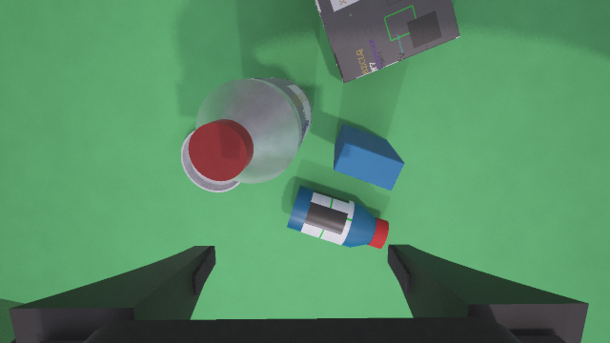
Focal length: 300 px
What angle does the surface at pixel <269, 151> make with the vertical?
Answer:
33°
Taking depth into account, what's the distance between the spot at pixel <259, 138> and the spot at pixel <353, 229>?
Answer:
6in
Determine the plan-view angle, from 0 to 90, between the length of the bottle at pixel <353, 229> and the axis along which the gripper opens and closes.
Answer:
17°
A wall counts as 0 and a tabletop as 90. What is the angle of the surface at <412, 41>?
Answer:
90°
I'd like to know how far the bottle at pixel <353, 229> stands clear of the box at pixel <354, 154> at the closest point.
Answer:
2in
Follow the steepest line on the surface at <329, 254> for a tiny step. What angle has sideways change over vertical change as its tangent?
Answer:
90°
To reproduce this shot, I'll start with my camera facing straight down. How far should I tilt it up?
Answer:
19°
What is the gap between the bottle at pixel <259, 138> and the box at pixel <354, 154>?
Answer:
1in
